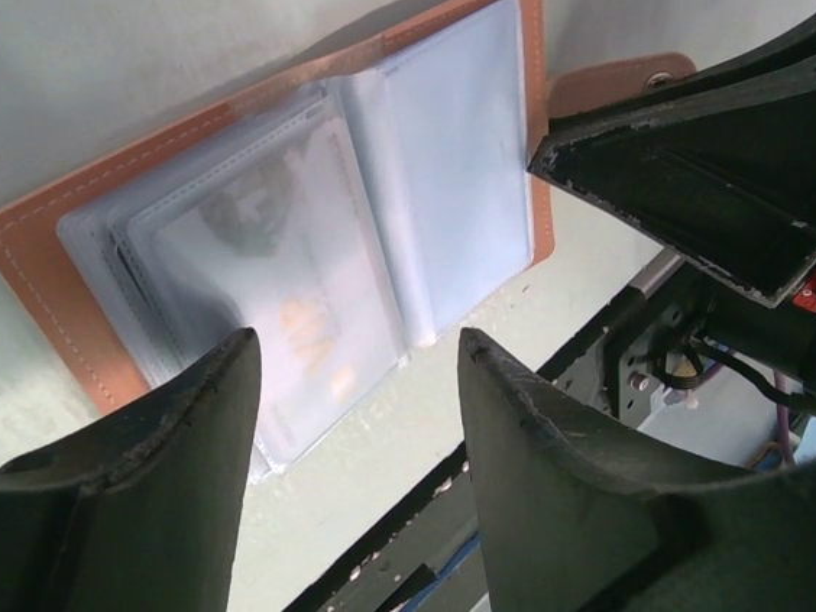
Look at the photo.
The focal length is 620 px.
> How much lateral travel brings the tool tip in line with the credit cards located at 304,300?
Left: 1.4 cm.
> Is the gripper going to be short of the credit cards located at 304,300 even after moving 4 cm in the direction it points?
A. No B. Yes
A. No
